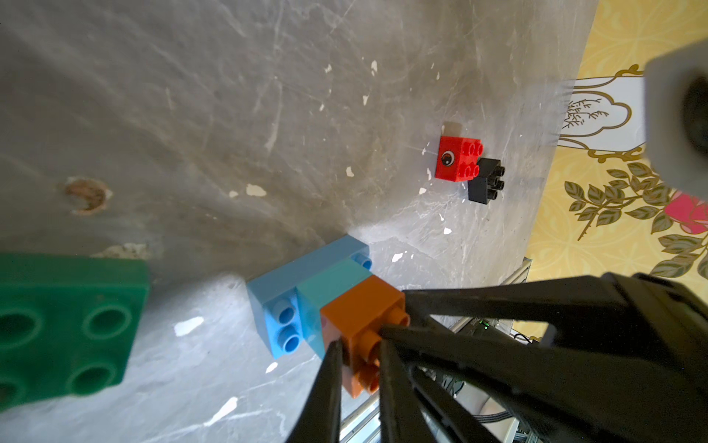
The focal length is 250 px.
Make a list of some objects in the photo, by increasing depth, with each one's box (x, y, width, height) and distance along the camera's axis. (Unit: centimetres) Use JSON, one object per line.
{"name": "light blue toy brick", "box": [247, 235, 124, 123], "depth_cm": 11.0}
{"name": "light blue toy brick", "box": [296, 259, 76, 99], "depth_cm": 11.2}
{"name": "red toy brick", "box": [435, 136, 48, 46], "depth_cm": 18.9}
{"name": "black toy brick", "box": [468, 158, 37, 46], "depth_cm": 24.0}

